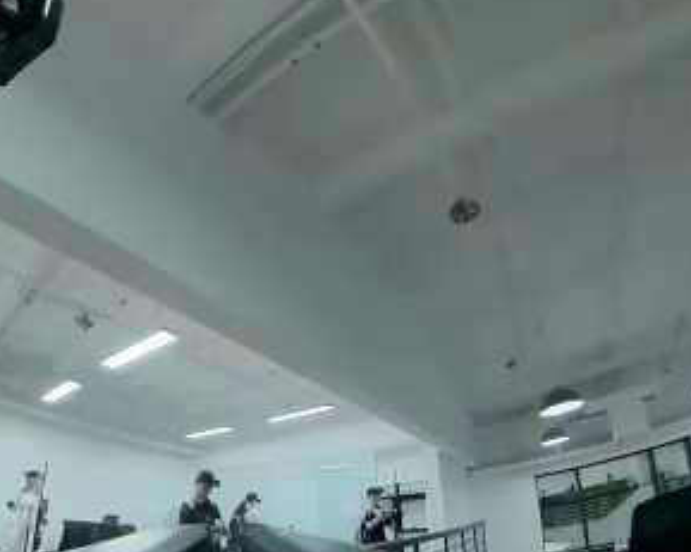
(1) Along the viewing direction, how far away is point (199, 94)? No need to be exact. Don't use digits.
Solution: one hundred ninety-nine centimetres
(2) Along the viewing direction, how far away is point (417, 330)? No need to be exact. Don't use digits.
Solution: four hundred sixty-five centimetres
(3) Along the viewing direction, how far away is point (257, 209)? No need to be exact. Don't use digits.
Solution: two hundred twenty-two centimetres
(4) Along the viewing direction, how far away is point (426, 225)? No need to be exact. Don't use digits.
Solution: three hundred fifty centimetres
